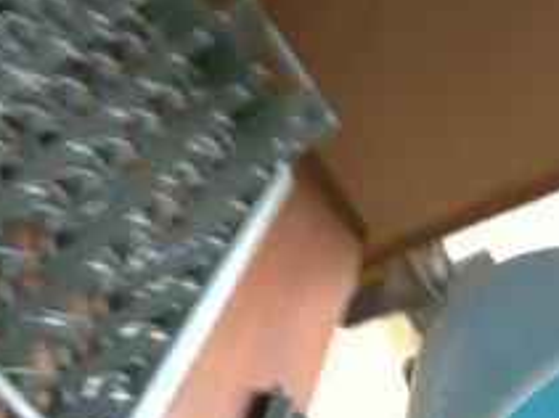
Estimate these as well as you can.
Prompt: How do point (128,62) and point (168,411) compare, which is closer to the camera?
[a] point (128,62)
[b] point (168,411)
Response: b

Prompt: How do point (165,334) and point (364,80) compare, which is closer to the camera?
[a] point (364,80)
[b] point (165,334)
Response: b

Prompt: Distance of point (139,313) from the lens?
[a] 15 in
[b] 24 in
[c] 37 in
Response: b

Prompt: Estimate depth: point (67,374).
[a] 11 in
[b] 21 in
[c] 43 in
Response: b

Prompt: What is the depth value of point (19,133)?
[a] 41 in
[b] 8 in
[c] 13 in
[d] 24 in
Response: d

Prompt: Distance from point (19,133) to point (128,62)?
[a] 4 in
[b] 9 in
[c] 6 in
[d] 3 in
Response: c

